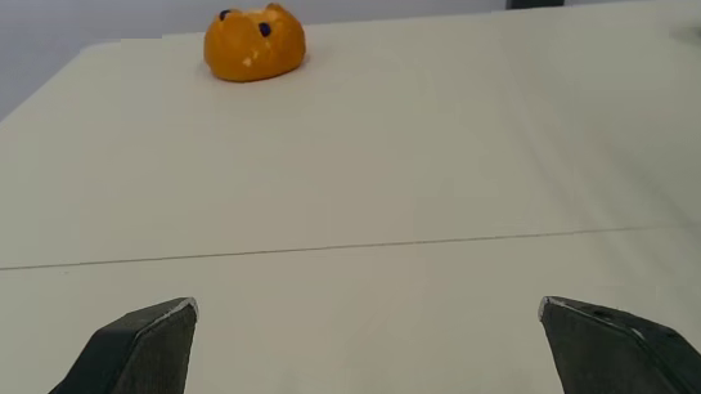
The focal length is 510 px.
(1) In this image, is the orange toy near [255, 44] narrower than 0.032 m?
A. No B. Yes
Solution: A
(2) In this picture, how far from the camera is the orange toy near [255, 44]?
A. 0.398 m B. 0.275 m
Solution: A
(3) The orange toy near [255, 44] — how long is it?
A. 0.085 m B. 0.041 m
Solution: A
